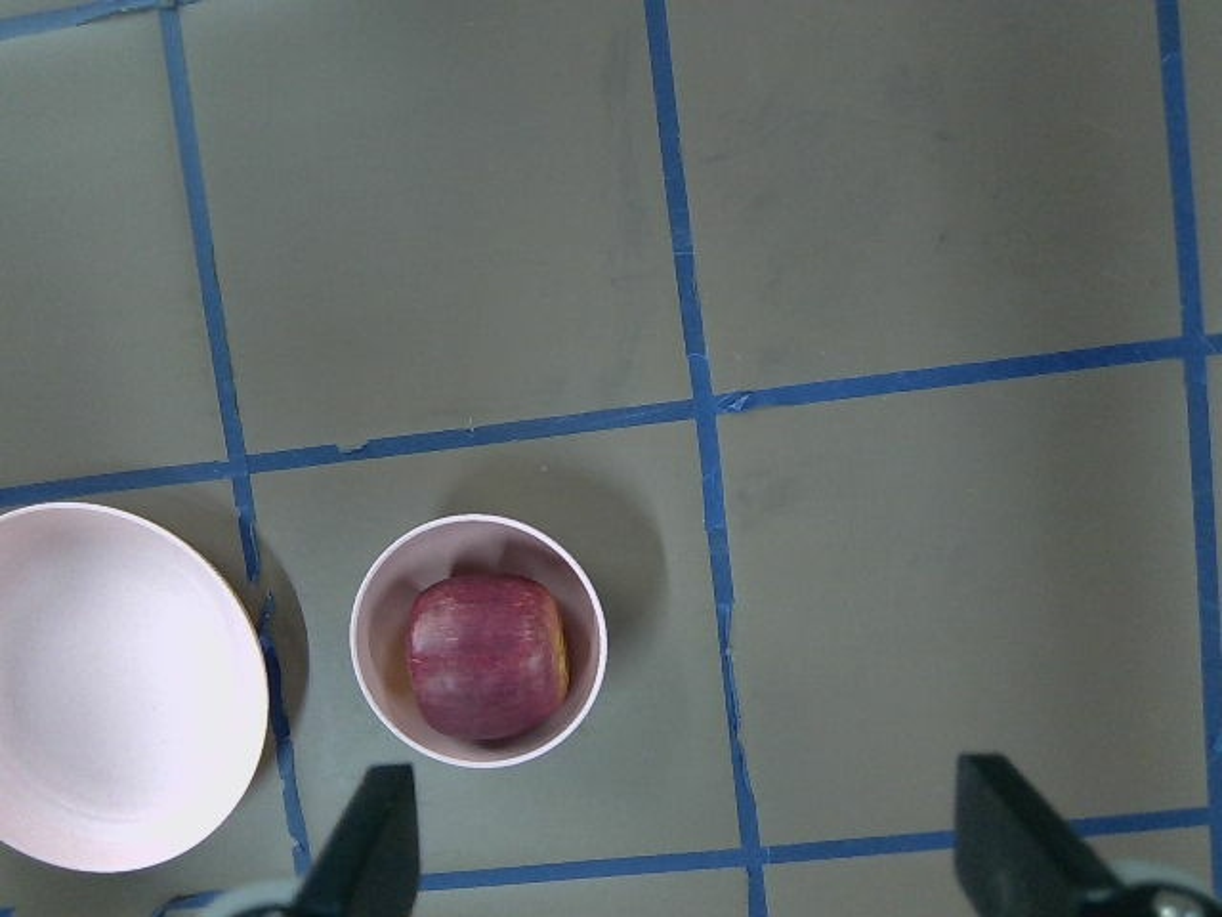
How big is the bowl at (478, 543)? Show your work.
True size ≈ 12.0 cm
Edge pixels: (352, 640), (606, 640)
Size in the image = 606 - 352 = 254 px
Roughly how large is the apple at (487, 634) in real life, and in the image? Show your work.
True size ≈ 7.7 cm
Edge pixels: (487, 575), (487, 740)
Size in the image = 740 - 575 = 165 px
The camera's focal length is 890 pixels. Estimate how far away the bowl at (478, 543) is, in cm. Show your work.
Depth = focal length · true size / size in the image = 890 · 12.0 / 254 = 42.0 cm
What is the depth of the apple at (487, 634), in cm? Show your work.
Depth = focal length · true size / size in the image = 890 · 7.7 / 165 = 41.5 cm
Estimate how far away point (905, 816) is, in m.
0.460
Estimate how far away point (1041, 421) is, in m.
0.432
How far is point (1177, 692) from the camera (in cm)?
44.3
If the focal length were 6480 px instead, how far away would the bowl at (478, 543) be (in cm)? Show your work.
Depth = focal length · true size / size in the image = 6480 · 12.0 / 254 = 306.1 cm
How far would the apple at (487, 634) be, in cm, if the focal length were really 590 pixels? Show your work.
Depth = focal length · true size / size in the image = 590 · 7.7 / 165 = 27.5 cm
